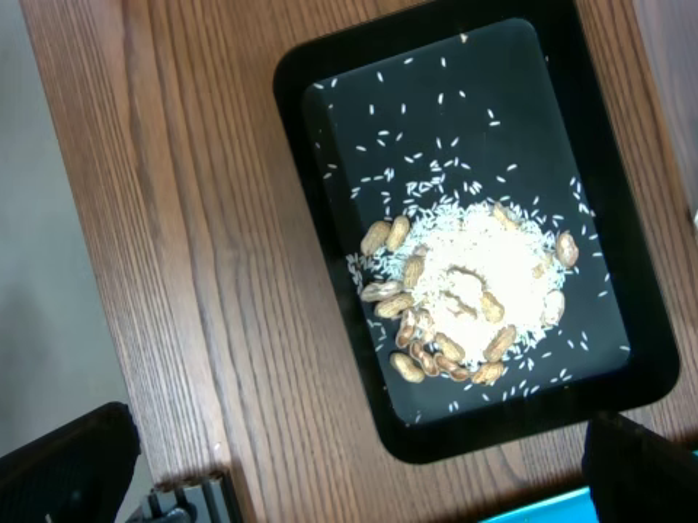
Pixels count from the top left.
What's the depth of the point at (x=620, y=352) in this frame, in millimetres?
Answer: 314 millimetres.
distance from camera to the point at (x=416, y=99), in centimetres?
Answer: 32.1 centimetres.
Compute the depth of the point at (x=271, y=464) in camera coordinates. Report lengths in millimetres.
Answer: It's 340 millimetres away.
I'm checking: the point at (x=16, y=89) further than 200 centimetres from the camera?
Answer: No.
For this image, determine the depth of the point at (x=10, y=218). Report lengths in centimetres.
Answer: I'd say 119.1 centimetres.
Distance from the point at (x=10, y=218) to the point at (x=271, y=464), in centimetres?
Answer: About 118.7 centimetres, straight-line.
